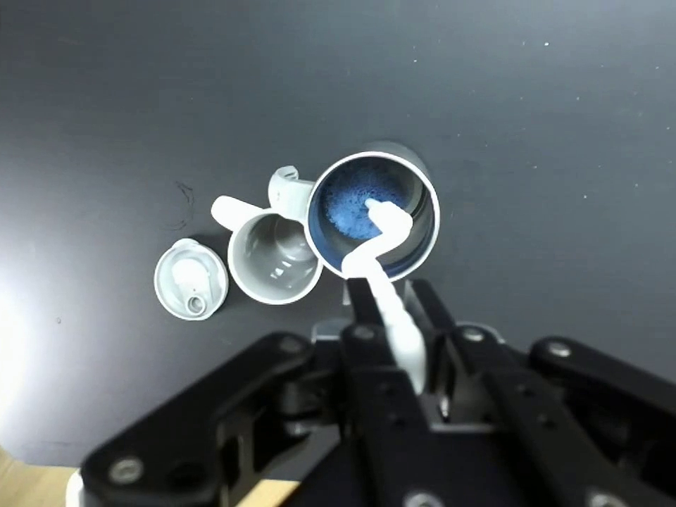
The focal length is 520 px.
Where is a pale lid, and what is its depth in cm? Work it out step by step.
Position in the image: (191, 282)
Edge pixels: (163, 254), (217, 308)
Size in pixels = √((217 − 163)² + (308 − 254)²) = 76 px
Actual size ≈ 8.8 cm
Distance = focal length × actual size ÷ size in pixels = 520 × 8.8 ÷ 76 = 60.2 cm
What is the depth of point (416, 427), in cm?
8.7
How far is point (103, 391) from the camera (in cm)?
66.5
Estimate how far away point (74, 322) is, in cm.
65.1
